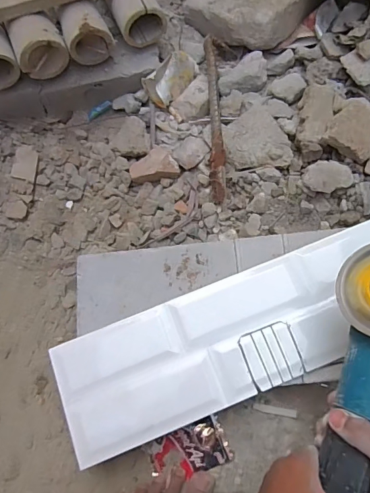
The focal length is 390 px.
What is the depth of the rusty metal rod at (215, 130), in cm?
67.9
